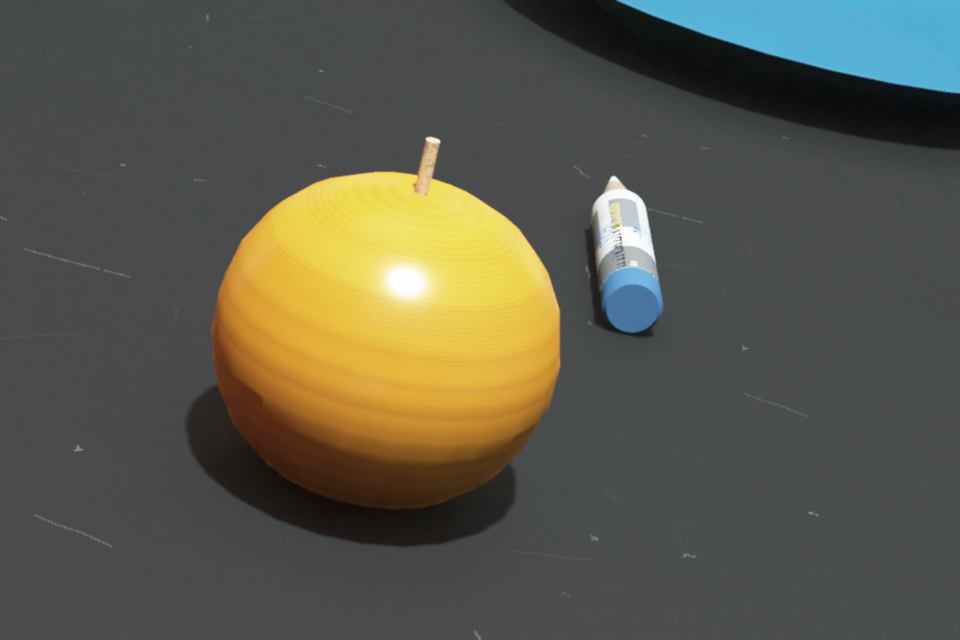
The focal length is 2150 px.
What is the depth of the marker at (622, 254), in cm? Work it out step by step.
Actual size ≈ 1.3 cm
Endpoints: (596, 259), (652, 250)
Size in the image = √((652 − 596)² + (259 − 250)²) = 57 px
Depth = focal length × actual size / size in the image = 2150 × 1.3 / 57 = 49.0 cm
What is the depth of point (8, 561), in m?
0.35
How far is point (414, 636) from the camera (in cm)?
35.9
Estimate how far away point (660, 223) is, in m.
0.57
